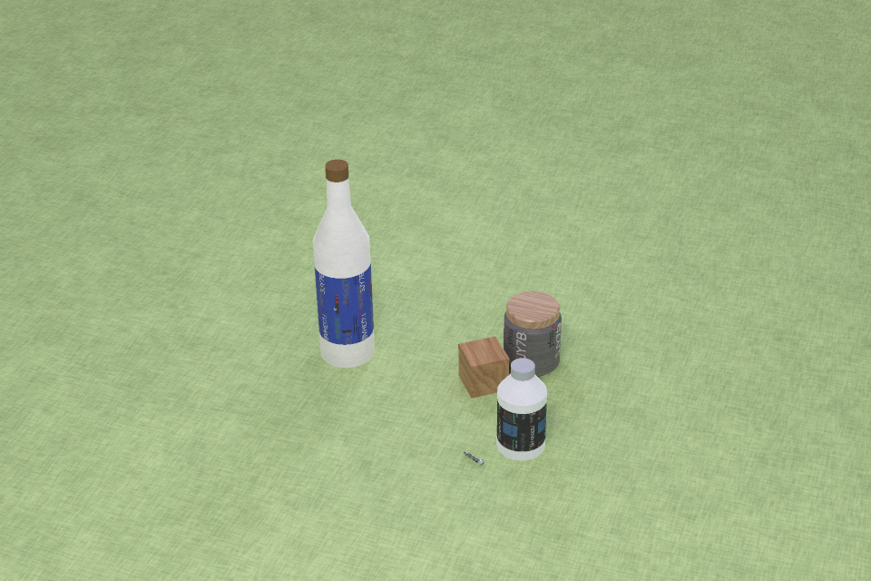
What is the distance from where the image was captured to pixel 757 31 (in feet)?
9.718

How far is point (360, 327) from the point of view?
2065 millimetres

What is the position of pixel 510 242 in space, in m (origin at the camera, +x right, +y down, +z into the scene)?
(0.116, -0.074, 2.351)

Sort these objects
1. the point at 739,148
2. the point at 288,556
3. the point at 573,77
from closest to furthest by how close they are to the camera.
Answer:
the point at 288,556 < the point at 739,148 < the point at 573,77

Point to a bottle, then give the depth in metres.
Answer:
[522, 412], 1.887 metres

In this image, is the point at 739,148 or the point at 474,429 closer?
the point at 474,429

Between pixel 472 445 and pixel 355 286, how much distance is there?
26.6 centimetres

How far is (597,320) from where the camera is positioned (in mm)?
2180

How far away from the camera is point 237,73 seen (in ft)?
9.337

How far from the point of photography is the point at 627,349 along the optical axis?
2.121 m

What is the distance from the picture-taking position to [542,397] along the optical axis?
6.202 feet

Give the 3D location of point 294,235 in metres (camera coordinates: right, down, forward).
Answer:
(-0.222, -0.086, 2.377)

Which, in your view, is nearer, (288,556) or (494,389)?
(288,556)

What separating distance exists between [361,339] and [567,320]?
0.311 meters

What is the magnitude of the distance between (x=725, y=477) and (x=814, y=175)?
30.86 inches

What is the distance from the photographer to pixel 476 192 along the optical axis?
2.478m

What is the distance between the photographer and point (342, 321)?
2051mm

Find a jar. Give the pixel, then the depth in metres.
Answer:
(533, 330), 2.025 metres

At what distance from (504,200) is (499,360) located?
501mm
